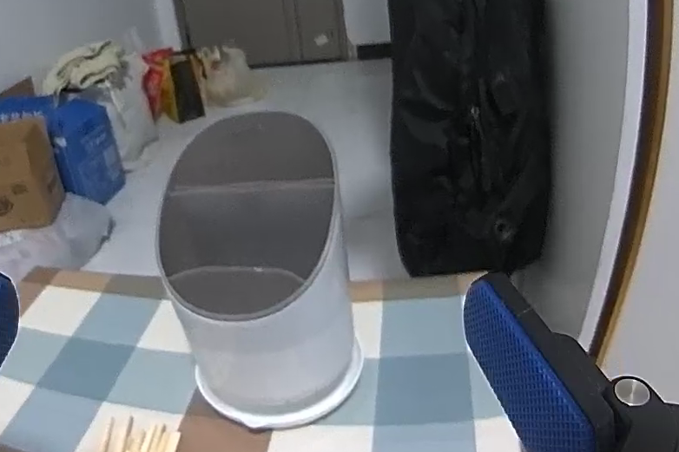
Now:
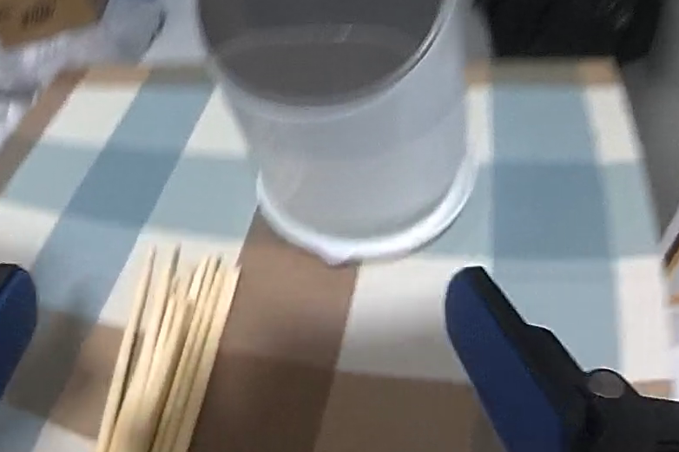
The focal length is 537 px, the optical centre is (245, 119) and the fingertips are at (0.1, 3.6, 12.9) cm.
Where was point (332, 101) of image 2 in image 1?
[252, 314]
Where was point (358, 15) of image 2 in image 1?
[270, 259]
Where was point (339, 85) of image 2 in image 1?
[256, 303]
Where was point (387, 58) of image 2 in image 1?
[290, 283]
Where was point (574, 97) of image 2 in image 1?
[452, 304]
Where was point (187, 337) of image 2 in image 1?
out of view
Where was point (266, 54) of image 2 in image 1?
[204, 277]
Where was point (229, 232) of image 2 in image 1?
[172, 408]
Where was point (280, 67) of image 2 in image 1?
[215, 289]
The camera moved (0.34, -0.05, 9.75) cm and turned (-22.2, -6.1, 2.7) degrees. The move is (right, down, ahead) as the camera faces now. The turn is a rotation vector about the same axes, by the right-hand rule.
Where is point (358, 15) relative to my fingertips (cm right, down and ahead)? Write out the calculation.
Same point in image 1: (270, 259)
Lens distortion: small
With the camera's turn undone = (270, 259) rotated by (22.2, 6.1, -2.7) degrees = (329, 45)
Shift in y = 45 − 15 = 30 px
Pixels from centre = 45 − 119 = -74 px
Depth = (focal length × move down − pixels from centre × move ahead) ÷ shift = (537 × (-0.05) − (-74) × 9.75) ÷ 30 = (-26.85 − (-721.5)) ÷ 30 = 694.65 ÷ 30 = 23.2 cm
Right of the camera ≈ 5.0 cm
Down from the camera ≈ -4.6 cm
Offset = (right, down, depth) − fingertips = (5.0, -4.6, 23.2) − (0.1, 3.6, 12.9) = (4.9, -8.2, 10.3) cm
Between the fingers? no
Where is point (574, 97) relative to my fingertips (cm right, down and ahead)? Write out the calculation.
Same point in image 1: (452, 304)
Lens distortion: too large to triangulate
Estimated depth ≈ 28.2 cm
Right of the camera ≈ 20.0 cm
Down from the camera ≈ -1.3 cm
Offset = (right, down, depth) − fingertips = (20.0, -1.3, 28.2) − (0.1, 3.6, 12.9) = (19.9, -4.9, 15.3) cm
Between the fingers? no
